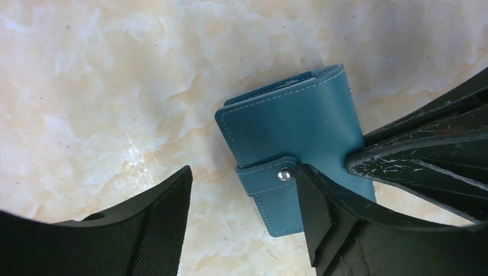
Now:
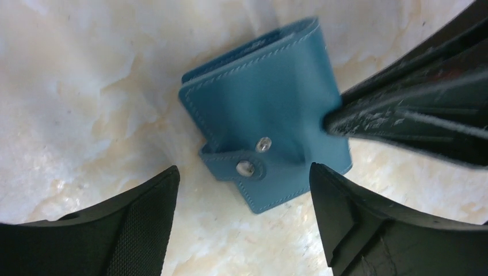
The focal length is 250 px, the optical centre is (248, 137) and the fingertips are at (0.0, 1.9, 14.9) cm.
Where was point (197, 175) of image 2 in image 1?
[230, 180]
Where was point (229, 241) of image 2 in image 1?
[252, 249]
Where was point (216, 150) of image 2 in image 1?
[242, 166]
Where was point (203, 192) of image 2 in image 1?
[233, 196]
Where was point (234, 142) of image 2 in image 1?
[259, 163]
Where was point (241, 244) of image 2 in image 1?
[262, 256]
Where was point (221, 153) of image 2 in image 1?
[248, 169]
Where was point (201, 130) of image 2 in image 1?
[230, 147]
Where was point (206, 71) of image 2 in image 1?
[243, 99]
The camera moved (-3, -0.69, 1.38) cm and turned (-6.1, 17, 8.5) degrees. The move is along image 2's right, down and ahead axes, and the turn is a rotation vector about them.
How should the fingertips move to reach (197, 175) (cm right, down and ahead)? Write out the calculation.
Match in image 1: (230, 180)
Lens distortion: small
Corrected for the turn = (230, 180) rotated by (6.1, -17, -8.5) degrees = (158, 163)
Shift in x = 158 - 197 = -39 px
Pixels from centre = 158 - 248 = -90 px
Depth = (focal length * move right - pixels from centre * move ahead) / shift = (250 * (-3) - (-90) * 1.38) / (-39) = (-750 - (-124.2)) / (-39) = -625.8 / (-39) = 16.0 cm
Right of the camera = (x - centre x) * depth / focal length = (197 - 248) * 16.0 / 250 = -3.3 cm
Down from the camera = (y - centre y) * depth / focal length = (175 - 137) * 16.0 / 250 = 2.4 cm
From the fingertips = (right, down, depth) - fingertips = (-3.3, 2.4, 16.0) - (0.0, 1.9, 14.9) = (-3.3, 0.5, 1.1) cm
Would closing now pinch that exact spot? maybe
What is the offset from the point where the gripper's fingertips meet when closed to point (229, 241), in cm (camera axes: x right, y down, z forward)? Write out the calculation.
Match in image 1: (252, 249)
Lens distortion: small
Corrected for the turn = (252, 249) rotated by (6.1, -17, -8.5) degrees = (192, 225)
Shift in x = 192 - 229 = -37 px
Pixels from centre = 192 - 248 = -56 px
Depth = (focal length * move right - pixels from centre * move ahead) / shift = (250 * (-3) - (-56) * 1.38) / (-37) = (-750 - (-77.28)) / (-37) = -672.72 / (-37) = 18.2 cm
Right of the camera = (x - centre x) * depth / focal length = (229 - 248) * 18.2 / 250 = -1.4 cm
Down from the camera = (y - centre y) * depth / focal length = (241 - 137) * 18.2 / 250 = 7.6 cm
From the fingertips = (right, down, depth) - fingertips = (-1.4, 7.6, 18.2) - (0.0, 1.9, 14.9) = (-1.4, 5.7, 3.3) cm
Would closing now pinch that exact spot? no
